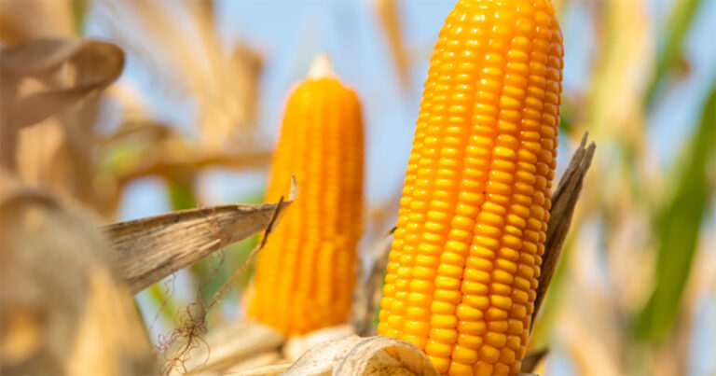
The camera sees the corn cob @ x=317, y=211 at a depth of 60.8 cm.
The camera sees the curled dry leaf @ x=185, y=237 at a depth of 44.3 cm.
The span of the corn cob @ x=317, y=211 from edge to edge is 5.2 cm.
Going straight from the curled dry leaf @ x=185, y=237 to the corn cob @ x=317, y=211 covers 17.1 cm.
